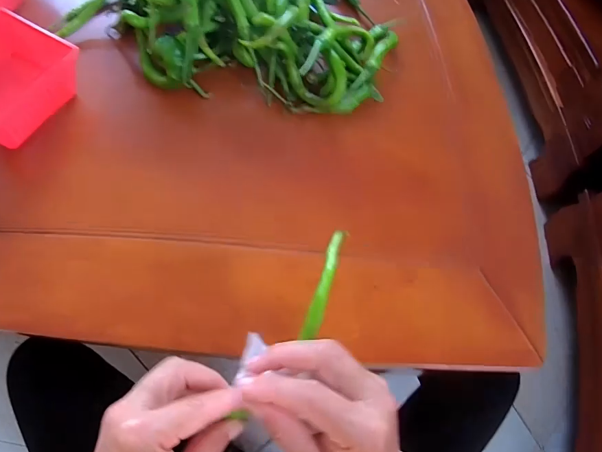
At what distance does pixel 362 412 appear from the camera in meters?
0.201

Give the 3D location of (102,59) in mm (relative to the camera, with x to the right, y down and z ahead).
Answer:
(-194, -182, 383)

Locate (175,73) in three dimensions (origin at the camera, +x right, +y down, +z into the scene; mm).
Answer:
(-103, -138, 346)

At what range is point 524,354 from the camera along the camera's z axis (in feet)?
1.162

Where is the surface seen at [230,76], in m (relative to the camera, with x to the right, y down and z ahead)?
(-0.062, -0.148, 0.395)

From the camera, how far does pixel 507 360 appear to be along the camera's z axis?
0.348m

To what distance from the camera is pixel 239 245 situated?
0.329 meters

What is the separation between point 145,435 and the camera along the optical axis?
0.183 meters

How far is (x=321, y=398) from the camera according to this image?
0.659 feet

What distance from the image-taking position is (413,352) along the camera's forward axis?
328mm

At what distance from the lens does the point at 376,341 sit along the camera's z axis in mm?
324

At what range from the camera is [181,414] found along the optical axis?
7.90 inches
